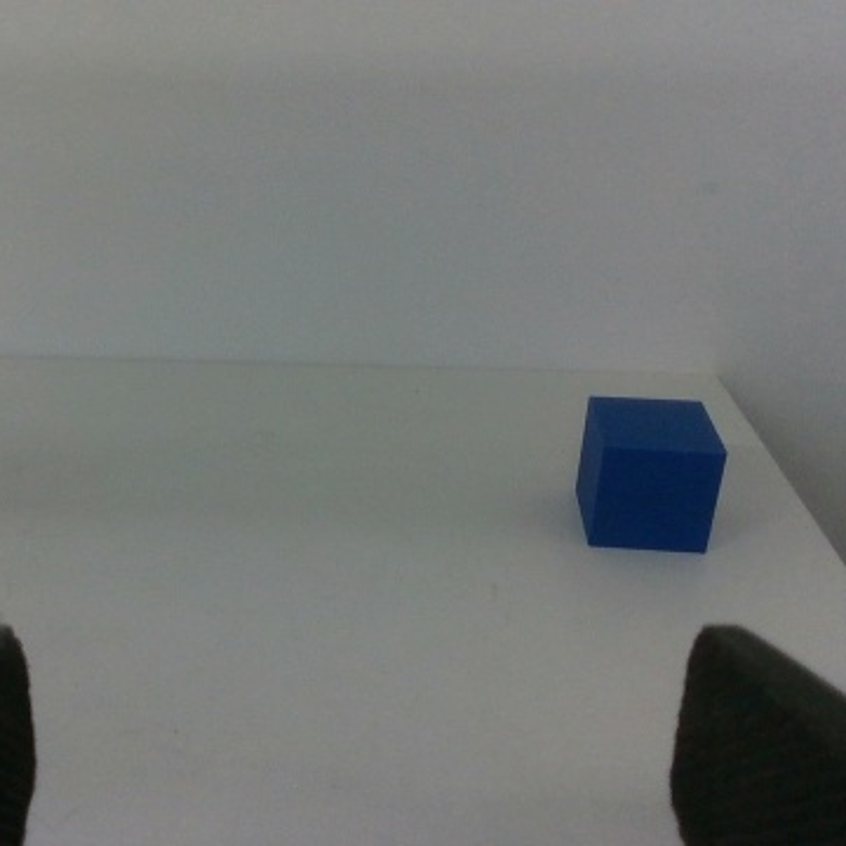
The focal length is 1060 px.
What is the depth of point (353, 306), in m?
0.644
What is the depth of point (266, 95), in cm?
59.1
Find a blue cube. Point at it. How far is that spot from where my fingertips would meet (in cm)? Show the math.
Where the fingertips would meet: pixel (358, 704), depth ≈ 11.9 cm
Blue cube: pixel (652, 473), depth ≈ 45.5 cm
Ahead = object depth − fingertip depth = 45.5 − 11.9 = 33.6 cm
Right of the fingertips ≈ 14.4 cm
Down from the fingertips ≈ -0.9 cm
Straight-line distance = √(ahead² + right² + down²) = √(33.6² + 14.4² + (-0.9)²) = 36.6 cm
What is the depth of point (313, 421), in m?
0.588
